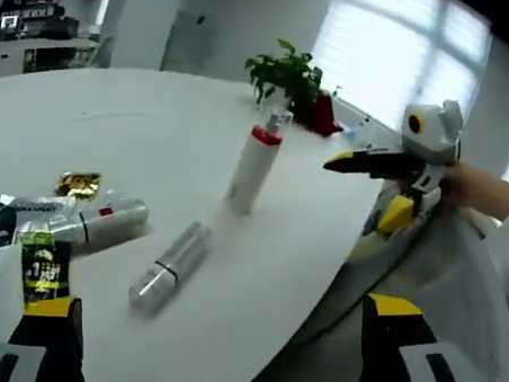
Prompt: Is the pixel column number of the gold packet at (78, 184) higher than that of the image's centre column? Format: JSON
Response: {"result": "no"}

Prompt: Turn this photo 90° to the right: does the gold packet at (78, 184) end up above or below the potted plant at (289, 77)? Format: JSON
Response: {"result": "above"}

Prompt: If the camera's view of one object were obstructed by the other after lining them up, which would be doing the obstructing, the gold packet at (78, 184) or the potted plant at (289, 77)? Format: JSON
Response: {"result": "the gold packet"}

Prompt: A rope from the camera is just long enough to reach the white pump bottle at (252, 166). Would it reach the potted plant at (289, 77) too? Format: JSON
Response: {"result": "no"}

